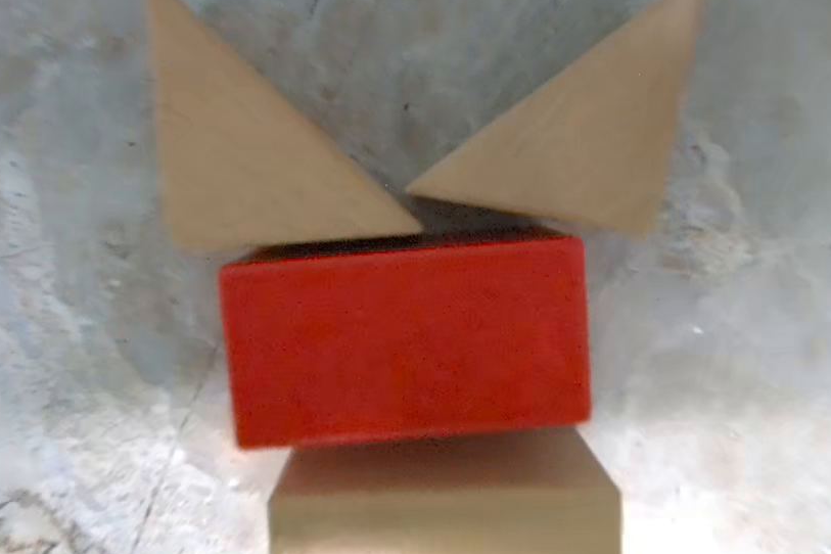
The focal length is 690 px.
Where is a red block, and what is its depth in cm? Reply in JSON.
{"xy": [405, 334], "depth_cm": 11.2}
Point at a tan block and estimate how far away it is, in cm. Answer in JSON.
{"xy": [442, 549], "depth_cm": 11.7}
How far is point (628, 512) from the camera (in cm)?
14.4
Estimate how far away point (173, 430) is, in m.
0.14
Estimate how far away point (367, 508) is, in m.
0.12
